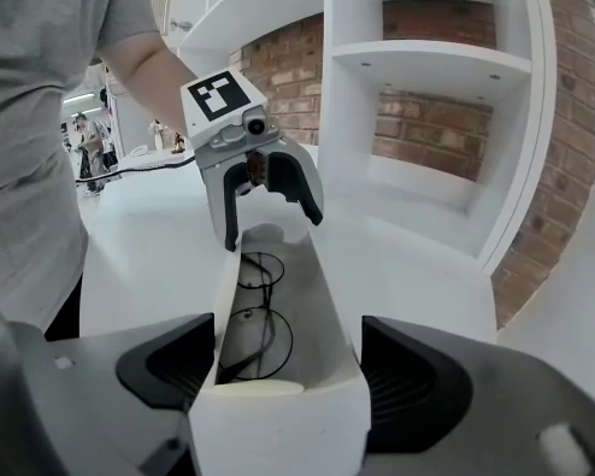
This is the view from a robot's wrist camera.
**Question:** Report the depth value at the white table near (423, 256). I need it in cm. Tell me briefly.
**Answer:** 21.3 centimeters, roughly.

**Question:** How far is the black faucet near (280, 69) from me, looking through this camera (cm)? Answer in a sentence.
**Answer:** I can't see the black faucet here.

